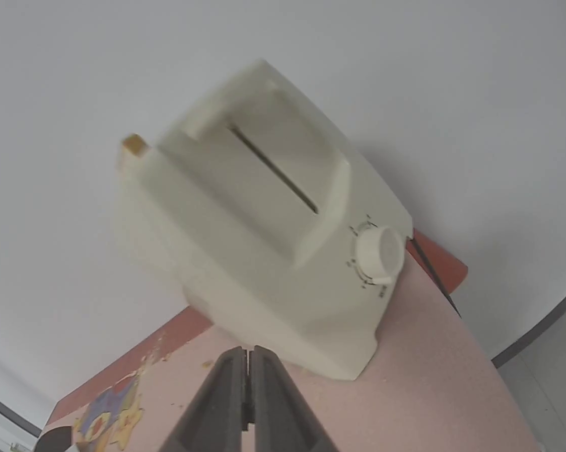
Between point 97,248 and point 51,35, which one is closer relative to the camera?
point 51,35

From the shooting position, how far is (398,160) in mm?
317

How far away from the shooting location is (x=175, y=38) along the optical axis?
239 mm

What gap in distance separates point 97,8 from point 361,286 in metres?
0.403

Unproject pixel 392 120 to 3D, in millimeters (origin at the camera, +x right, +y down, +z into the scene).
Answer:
(133, -125, 294)

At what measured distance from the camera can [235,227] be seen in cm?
11.0

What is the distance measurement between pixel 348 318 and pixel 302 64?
10.25 inches

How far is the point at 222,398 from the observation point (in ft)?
0.208

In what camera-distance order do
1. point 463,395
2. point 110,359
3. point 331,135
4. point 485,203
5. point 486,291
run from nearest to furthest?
point 463,395
point 331,135
point 485,203
point 486,291
point 110,359

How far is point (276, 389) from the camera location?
2.70 inches

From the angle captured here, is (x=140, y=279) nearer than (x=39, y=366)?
Yes

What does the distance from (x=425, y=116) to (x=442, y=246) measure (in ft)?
0.642

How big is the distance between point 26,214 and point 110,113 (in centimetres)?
26.7

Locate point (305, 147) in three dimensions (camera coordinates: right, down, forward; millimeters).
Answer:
(13, -43, 142)

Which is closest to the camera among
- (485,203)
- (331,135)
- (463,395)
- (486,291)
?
(463,395)

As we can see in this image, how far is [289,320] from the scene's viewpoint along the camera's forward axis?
0.120 m

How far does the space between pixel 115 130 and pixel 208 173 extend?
0.269m

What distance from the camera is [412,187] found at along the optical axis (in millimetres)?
334

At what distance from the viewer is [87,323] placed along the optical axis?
0.446 meters

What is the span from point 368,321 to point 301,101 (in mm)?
132

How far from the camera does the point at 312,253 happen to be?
129 millimetres

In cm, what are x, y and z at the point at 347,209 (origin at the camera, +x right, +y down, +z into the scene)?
(3.5, -0.9, 14.3)

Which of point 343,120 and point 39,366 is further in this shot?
point 39,366
